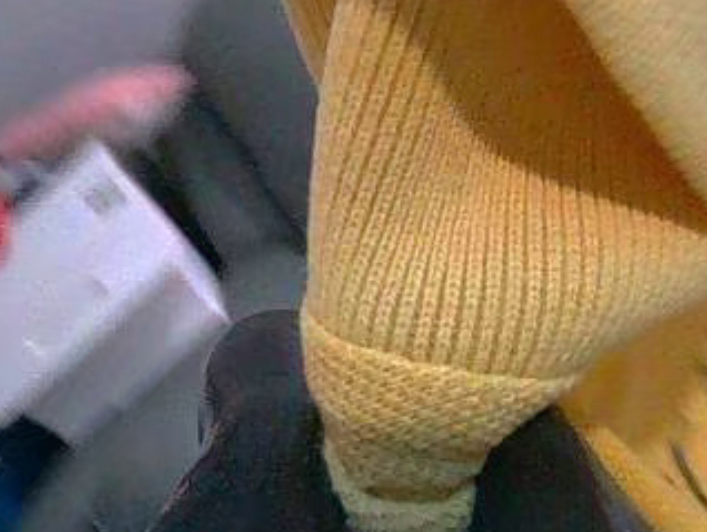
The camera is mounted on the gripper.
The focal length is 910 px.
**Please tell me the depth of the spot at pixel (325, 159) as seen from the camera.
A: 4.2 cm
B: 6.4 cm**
B

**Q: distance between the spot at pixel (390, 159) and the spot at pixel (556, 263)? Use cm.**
1.3 cm

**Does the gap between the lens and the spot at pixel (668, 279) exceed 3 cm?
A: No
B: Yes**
B

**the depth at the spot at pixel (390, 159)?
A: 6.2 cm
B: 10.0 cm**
A

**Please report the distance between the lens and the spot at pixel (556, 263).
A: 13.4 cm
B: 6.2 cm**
B

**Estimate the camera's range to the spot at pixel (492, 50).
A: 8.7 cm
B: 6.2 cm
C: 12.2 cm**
B

